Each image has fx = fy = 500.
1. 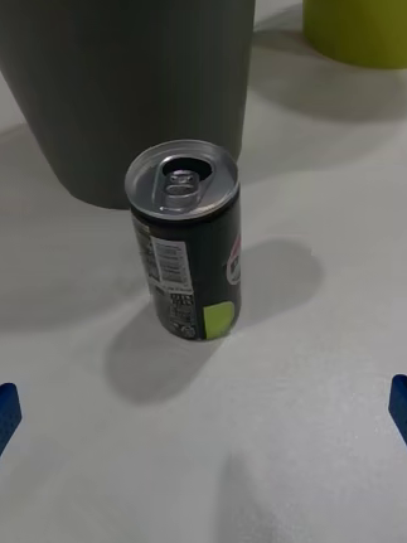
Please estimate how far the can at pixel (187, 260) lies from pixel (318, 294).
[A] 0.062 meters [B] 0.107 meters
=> [B] 0.107 meters
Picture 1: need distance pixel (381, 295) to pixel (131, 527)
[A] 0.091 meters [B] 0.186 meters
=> [B] 0.186 meters
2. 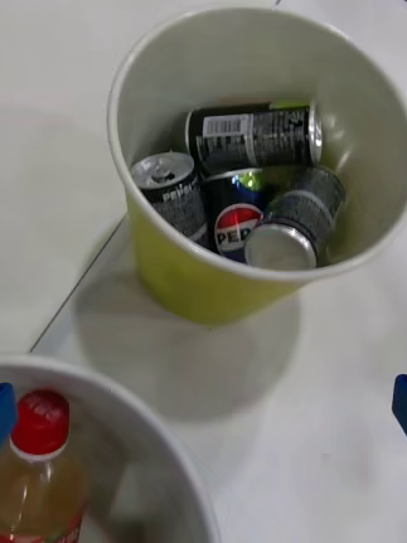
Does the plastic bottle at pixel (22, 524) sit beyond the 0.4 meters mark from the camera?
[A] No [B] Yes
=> [A] No
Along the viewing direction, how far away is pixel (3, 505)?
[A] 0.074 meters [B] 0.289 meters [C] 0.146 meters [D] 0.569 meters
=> [B] 0.289 meters
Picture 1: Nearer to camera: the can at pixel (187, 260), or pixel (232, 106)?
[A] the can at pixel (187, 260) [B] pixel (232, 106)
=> [A] the can at pixel (187, 260)
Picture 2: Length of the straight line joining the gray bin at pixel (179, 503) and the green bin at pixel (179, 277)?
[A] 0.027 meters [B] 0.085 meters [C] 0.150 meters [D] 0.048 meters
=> [C] 0.150 meters
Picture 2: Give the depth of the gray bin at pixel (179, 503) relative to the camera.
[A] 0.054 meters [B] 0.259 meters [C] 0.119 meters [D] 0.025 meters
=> [B] 0.259 meters
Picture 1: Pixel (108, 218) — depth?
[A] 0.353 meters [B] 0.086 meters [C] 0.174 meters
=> [A] 0.353 meters
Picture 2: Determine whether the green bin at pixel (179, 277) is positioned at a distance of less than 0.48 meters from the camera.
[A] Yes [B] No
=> [A] Yes
